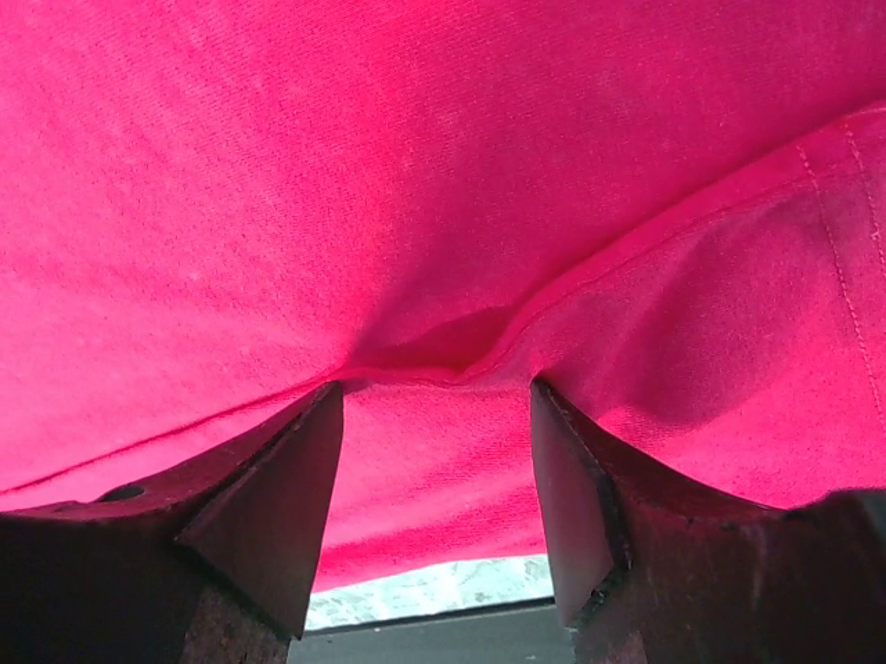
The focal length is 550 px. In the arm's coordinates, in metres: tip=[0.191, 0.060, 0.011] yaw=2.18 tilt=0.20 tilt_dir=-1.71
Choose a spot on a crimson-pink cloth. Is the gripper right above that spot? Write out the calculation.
Crimson-pink cloth: pixel (425, 204)
Where the gripper would land: (436, 389)
Error right in the image ≈ -0.002 m
Error up in the image ≈ 0.055 m
Image right, in the arm's axes = (cos(yaw), sin(yaw)) = (cos(2.18), sin(2.18)) = (-0.572, 0.820)
Image up, in the arm's axes = (-sin(yaw), cos(yaw)) = (-0.820, -0.572)
Move = error right × image right + error up × image up = -0.002 × (-0.572, 0.820) + 0.055 × (-0.820, -0.572) = (-0.044, -0.033) m
Target = tip + move = (0.191, 0.060) + (-0.044, -0.033) = (0.147, 0.027) m
Length of the move = √((-0.044)² + (-0.033)²) = 0.055 m
Lined up (within 0.02 m)? 0.055 ≥ 0.02, so no
